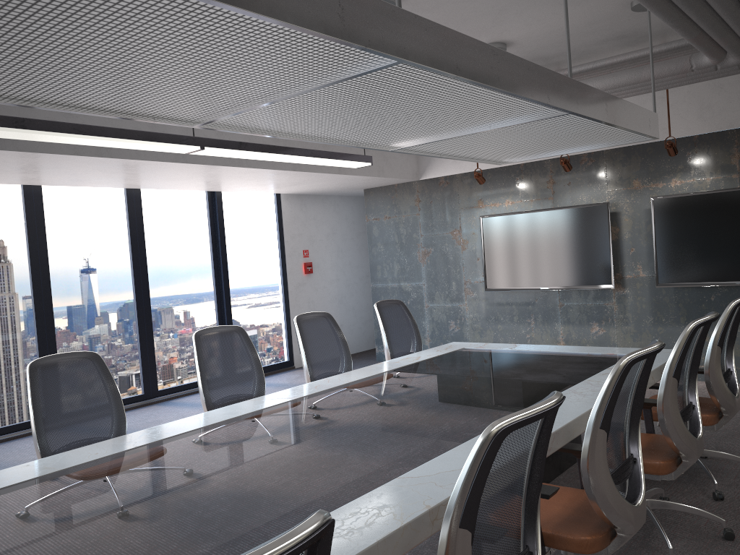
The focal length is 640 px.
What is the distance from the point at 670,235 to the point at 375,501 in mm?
5596

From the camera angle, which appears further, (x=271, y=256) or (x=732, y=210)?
(x=271, y=256)

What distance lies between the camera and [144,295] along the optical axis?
7661 mm

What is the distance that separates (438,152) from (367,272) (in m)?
5.90

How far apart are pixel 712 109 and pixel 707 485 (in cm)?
409

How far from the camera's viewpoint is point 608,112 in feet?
13.4

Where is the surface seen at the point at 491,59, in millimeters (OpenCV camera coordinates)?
(553, -995, 2927)

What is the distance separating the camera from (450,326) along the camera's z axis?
8.60m

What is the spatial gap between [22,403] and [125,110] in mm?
4861

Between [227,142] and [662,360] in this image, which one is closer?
[662,360]

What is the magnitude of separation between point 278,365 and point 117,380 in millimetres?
2402

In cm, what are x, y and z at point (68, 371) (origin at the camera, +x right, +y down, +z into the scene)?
(-161, 50, 342)

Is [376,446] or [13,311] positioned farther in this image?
[13,311]

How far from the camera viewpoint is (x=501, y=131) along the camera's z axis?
4190 millimetres

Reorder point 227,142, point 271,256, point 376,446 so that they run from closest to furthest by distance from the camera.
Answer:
point 376,446, point 227,142, point 271,256

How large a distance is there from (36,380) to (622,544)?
2847 millimetres

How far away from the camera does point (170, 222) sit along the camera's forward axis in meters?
7.99

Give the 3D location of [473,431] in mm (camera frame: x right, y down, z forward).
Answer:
(465, 691, 2872)

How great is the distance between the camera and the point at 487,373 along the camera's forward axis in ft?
13.7

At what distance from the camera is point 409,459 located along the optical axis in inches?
100

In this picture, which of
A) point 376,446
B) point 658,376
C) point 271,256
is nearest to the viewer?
point 376,446

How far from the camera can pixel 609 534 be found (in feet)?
8.11

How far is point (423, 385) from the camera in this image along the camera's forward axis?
3.94 meters
